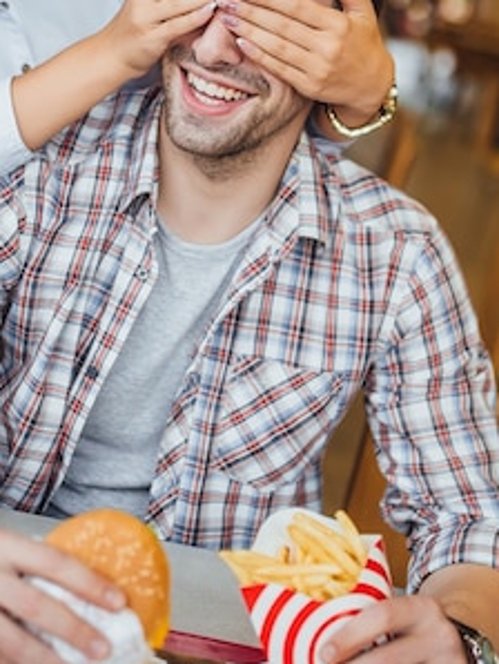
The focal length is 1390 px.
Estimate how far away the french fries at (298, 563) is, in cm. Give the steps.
Edge pixels: (222, 552), (365, 563)
Physical size: about 10.7 cm
Size in pixels = sqrt((365 - 222)^2 + (563 - 552)^2) = 143 px
Distance = focal length * physical size / size in pixels = 1390 * 10.7 / 143 = 104.0 cm
